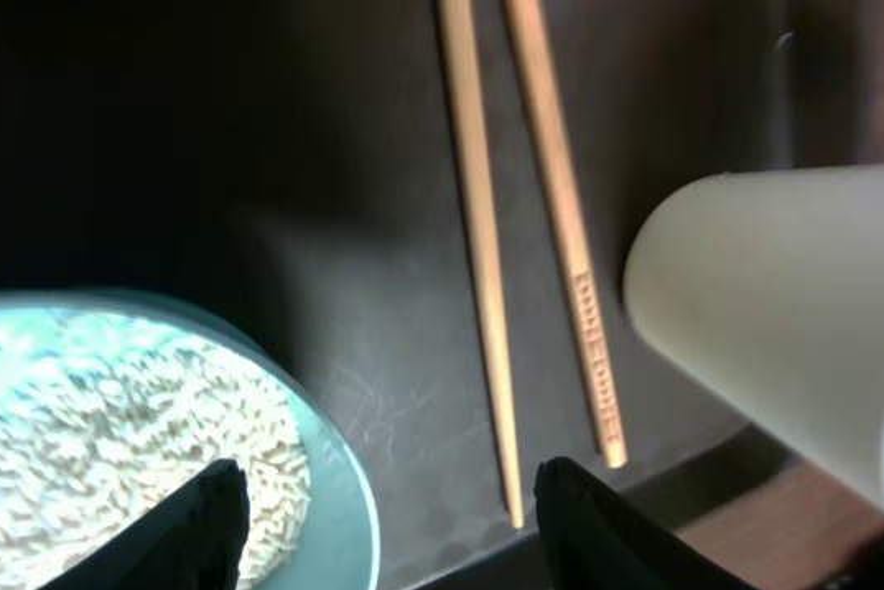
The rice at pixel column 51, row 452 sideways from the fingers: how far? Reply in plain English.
Something like 7.9 cm to the left.
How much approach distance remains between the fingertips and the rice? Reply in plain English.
2.7 cm forward.
